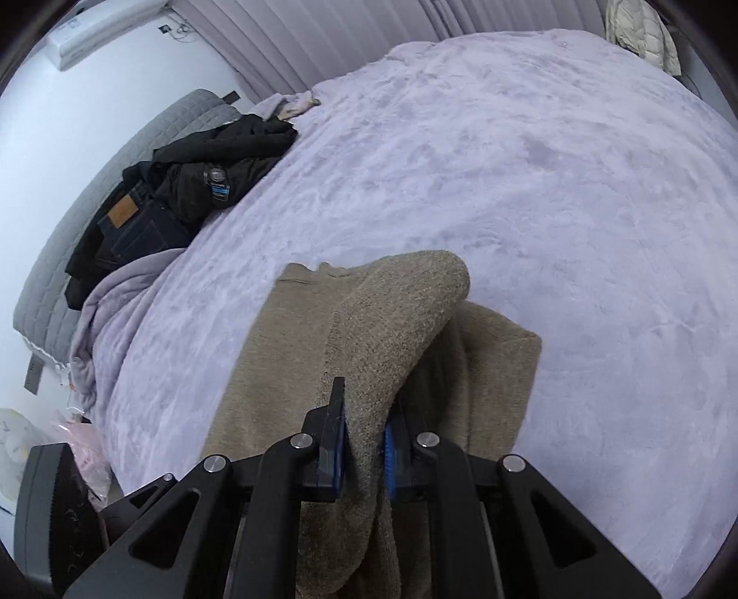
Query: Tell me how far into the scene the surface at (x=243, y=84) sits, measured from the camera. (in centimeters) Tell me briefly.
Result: The depth is 146.1 centimetres.
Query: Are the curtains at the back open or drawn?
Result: Drawn
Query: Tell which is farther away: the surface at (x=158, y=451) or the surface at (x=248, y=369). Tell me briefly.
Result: I'd go with the surface at (x=158, y=451).
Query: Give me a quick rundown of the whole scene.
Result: A two-jaw gripper is holding a brown knit garment over a bed with a pale lilac cover. Dark clothes are piled near the grey padded headboard on the left. Curtains run along the back, with a white puffy jacket at the top right.
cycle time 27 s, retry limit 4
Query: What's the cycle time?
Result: The cycle time is 27 s.
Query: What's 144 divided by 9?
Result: 144 divided by 9 is 16.
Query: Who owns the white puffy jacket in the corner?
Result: Can't tell from a photo.
